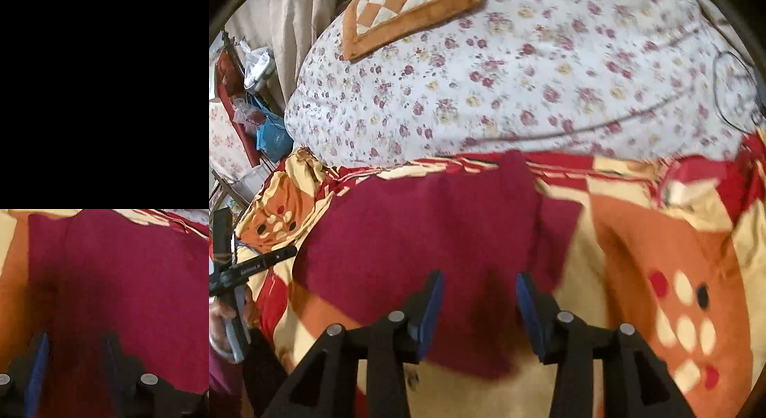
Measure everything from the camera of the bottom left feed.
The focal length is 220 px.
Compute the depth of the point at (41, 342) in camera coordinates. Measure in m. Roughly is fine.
roughly 0.10 m
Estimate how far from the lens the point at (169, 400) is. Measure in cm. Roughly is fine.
roughly 7 cm
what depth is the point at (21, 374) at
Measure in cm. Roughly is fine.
roughly 8 cm
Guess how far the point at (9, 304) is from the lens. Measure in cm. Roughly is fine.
roughly 19 cm
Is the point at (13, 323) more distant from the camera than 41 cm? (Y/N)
N
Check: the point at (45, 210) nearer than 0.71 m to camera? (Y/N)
Y
